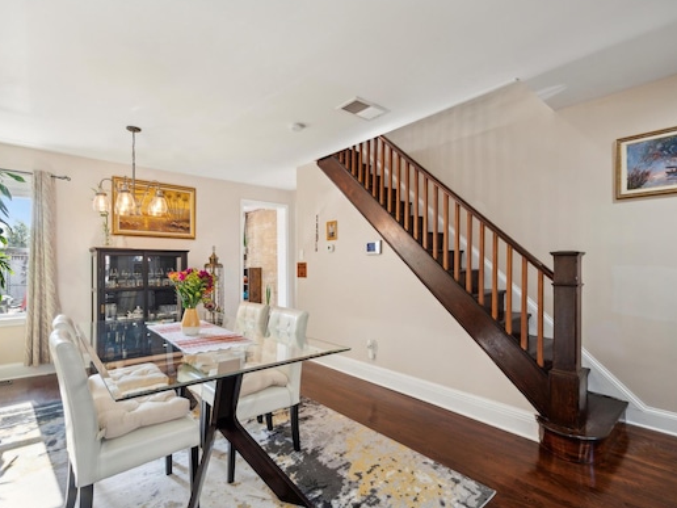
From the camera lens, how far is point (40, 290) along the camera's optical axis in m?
3.61

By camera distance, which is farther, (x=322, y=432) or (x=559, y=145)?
(x=559, y=145)

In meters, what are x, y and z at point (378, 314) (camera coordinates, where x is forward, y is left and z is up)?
(3.86, -0.42, -0.66)

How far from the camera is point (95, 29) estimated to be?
1889 millimetres

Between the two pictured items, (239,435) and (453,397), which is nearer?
(239,435)

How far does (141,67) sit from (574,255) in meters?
3.08

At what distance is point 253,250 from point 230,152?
436 centimetres

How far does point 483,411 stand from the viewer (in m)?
2.94

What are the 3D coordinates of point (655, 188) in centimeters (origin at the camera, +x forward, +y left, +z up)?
(283, -237, 49)

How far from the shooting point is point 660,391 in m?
2.78

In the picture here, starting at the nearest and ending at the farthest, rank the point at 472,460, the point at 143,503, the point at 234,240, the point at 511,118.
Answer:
the point at 143,503, the point at 472,460, the point at 511,118, the point at 234,240

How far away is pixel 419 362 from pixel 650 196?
2265 millimetres

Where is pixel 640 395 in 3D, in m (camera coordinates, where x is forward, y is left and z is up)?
(2.86, -2.32, -1.10)

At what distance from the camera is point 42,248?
3.65 metres

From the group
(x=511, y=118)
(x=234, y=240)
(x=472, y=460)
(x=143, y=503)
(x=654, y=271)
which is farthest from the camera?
(x=234, y=240)

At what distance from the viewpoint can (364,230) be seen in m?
3.99

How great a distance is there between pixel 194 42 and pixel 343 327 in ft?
10.4

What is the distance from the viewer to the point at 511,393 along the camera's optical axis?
279 cm

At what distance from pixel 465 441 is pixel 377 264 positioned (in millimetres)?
1852

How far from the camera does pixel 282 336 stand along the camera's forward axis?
2.46 m

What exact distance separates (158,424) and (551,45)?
3.04 m

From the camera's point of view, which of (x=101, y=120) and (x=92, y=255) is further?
(x=92, y=255)

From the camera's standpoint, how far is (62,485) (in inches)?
73.9
